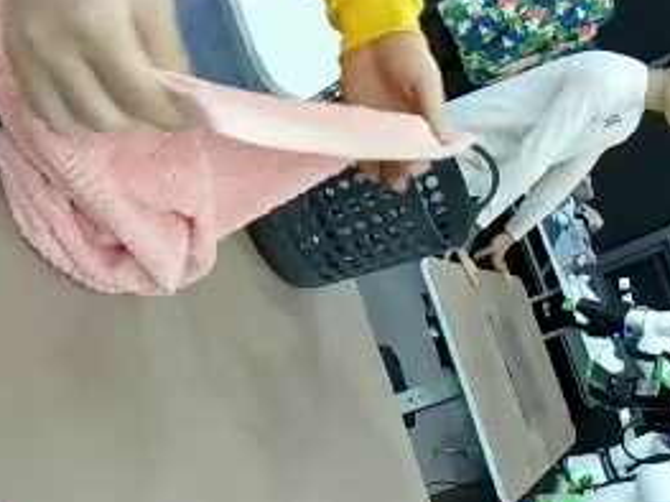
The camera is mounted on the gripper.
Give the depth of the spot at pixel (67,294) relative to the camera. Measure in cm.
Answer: 67.7
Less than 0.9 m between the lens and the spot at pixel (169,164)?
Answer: yes
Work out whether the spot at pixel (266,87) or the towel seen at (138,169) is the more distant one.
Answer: spot at pixel (266,87)
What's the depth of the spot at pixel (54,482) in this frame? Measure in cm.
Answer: 58.2
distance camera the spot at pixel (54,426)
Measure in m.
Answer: 0.605
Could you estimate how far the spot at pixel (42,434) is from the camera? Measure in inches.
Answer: 23.2
